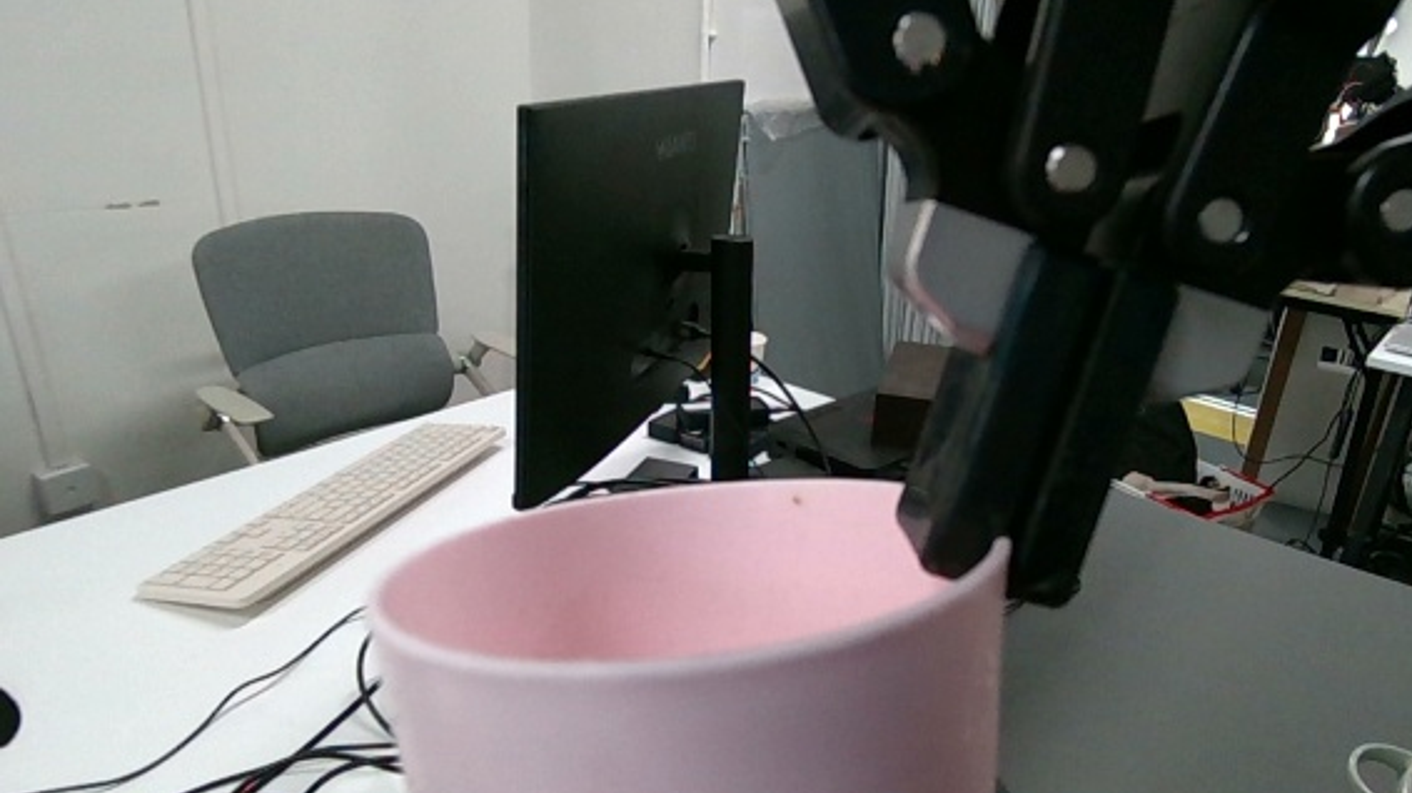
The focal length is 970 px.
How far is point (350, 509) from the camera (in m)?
1.042
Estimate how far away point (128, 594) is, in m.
0.895
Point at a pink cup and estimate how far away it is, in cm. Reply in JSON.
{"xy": [697, 754], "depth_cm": 8.1}
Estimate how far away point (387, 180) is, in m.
2.313
